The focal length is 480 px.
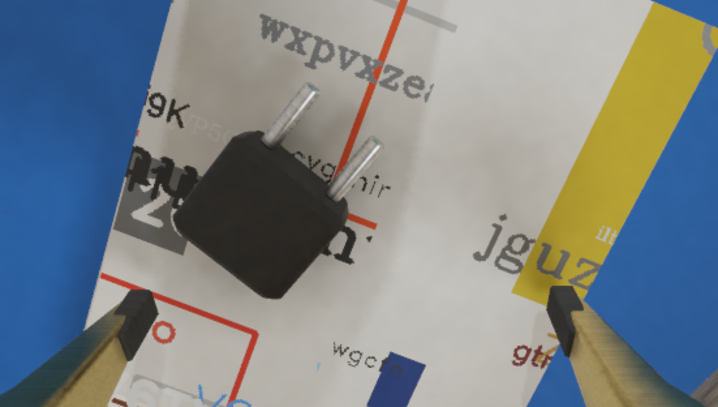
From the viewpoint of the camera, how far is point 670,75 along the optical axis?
106 millimetres

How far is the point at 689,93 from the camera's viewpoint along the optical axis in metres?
0.11

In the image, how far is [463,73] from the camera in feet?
0.36

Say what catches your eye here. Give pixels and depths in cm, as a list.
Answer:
- plug (269,205): 10.7 cm
- book (441,223): 12.3 cm

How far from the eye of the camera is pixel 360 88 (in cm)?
11.5

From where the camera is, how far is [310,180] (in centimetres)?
11.4

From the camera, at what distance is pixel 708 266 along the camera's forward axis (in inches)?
5.72

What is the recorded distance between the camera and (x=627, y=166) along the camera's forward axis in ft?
0.37

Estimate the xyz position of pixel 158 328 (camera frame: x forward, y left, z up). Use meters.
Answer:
(0.140, 0.056, -0.034)

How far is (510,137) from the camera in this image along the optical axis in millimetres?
114

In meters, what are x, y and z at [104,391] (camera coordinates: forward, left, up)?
(0.107, 0.053, -0.039)

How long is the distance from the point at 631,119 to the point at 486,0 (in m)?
0.04
